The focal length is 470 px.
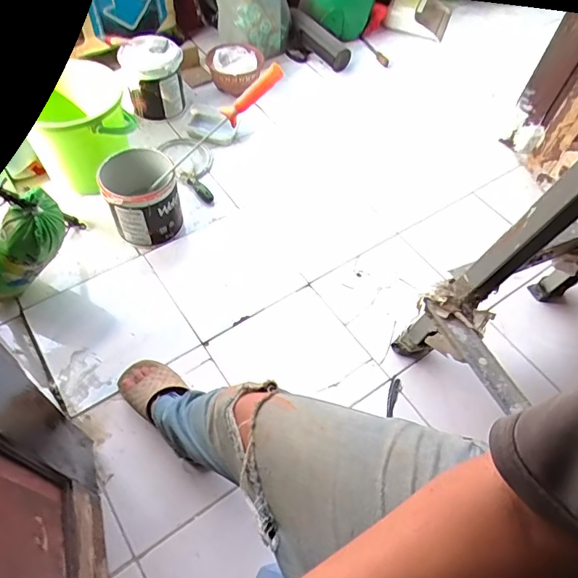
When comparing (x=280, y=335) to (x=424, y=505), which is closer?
(x=424, y=505)

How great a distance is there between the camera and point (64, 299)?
44.16 inches

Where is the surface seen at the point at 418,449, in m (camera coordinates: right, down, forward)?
(0.112, 0.139, 0.403)

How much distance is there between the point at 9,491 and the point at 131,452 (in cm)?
39.6

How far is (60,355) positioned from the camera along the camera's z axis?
1041 millimetres

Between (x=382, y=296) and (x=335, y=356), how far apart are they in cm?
20.0

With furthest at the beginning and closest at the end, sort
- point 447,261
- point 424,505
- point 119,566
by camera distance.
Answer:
point 447,261 > point 119,566 > point 424,505

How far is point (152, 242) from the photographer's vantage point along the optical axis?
122.4 cm

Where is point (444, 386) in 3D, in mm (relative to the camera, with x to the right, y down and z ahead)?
(335, 211, 1008)

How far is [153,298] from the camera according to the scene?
115.1 centimetres

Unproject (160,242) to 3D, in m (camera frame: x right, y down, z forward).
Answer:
(-0.341, -0.122, 1.232)

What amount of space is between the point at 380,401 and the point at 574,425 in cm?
78.6

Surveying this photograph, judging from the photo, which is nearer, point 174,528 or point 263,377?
point 174,528

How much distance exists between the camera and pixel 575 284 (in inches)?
45.92

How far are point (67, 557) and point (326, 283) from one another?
2.464 feet

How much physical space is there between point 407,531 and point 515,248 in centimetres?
53.8

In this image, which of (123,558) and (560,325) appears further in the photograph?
(560,325)

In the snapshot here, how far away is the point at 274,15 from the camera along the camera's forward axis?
1724mm

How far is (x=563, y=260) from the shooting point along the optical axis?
98.5cm

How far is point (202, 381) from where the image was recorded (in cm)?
100.1

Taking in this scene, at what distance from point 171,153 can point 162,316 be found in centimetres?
66.7

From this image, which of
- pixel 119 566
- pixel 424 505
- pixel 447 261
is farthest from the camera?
pixel 447 261

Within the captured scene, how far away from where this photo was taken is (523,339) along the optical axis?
1.089 meters
